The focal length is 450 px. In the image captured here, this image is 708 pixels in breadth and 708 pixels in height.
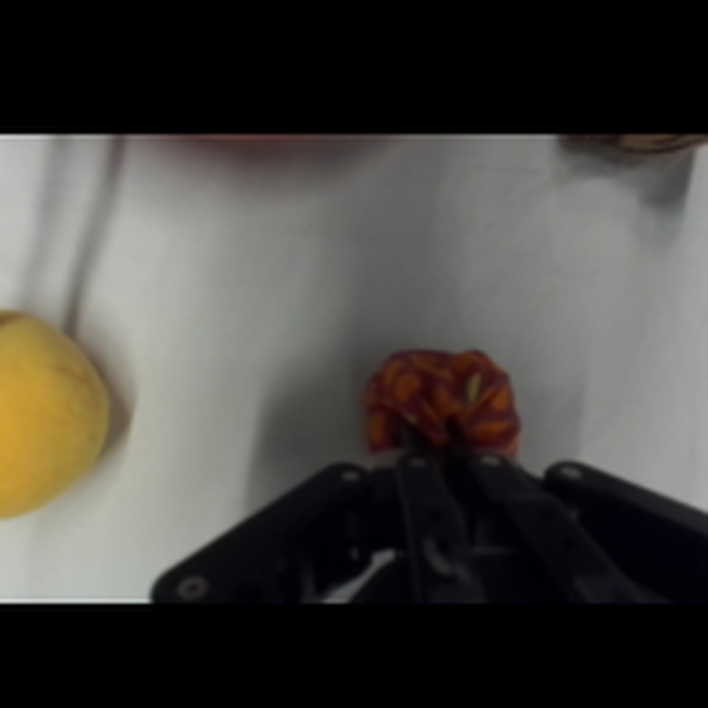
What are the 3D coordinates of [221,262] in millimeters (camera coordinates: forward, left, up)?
(184, 53, 37)

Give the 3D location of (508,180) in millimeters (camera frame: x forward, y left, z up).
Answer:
(193, -65, 73)

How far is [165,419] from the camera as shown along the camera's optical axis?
0.182 m

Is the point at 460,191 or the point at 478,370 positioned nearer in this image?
the point at 478,370

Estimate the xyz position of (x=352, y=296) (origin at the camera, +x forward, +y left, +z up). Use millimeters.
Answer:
(187, 1, 24)

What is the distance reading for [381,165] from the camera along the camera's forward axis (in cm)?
18.9

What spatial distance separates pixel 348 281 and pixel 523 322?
0.251ft

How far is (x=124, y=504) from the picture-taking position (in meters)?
0.180

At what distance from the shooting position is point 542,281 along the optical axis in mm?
194

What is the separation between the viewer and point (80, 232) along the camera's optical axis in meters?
0.179

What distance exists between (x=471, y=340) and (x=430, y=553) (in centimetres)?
12.5

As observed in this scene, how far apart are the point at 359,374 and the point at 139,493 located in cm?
10.2

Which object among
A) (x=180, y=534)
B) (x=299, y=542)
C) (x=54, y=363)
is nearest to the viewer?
(x=299, y=542)

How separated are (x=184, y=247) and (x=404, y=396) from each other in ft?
0.353

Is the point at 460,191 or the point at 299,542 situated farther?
the point at 460,191

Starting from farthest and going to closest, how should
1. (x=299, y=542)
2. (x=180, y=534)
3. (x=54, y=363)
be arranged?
1. (x=180, y=534)
2. (x=54, y=363)
3. (x=299, y=542)

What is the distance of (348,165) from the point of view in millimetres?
188

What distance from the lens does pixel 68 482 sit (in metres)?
0.147

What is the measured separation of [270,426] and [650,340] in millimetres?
168

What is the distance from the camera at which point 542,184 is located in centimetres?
19.4

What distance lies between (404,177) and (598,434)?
138mm

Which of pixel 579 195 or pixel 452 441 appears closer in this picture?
pixel 452 441

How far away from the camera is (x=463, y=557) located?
0.077 m
